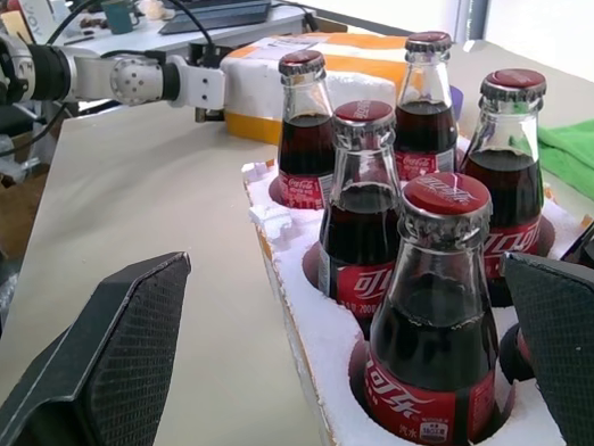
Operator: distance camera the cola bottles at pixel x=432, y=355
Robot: Close to 15.0cm.
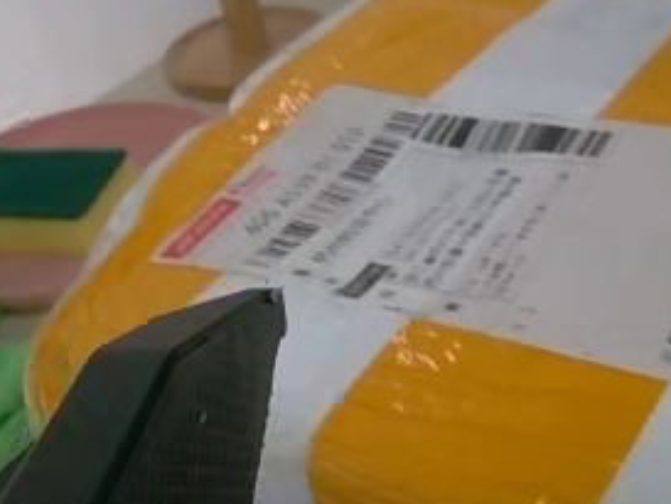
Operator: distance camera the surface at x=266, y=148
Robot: Close to 23.3cm.
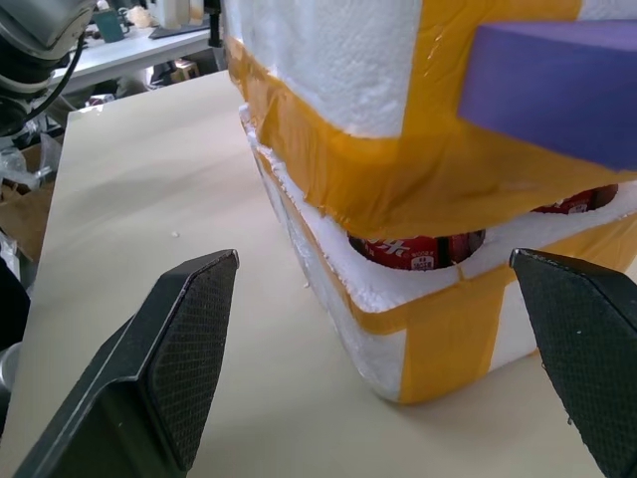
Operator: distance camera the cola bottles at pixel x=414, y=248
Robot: Close to 16.7cm.
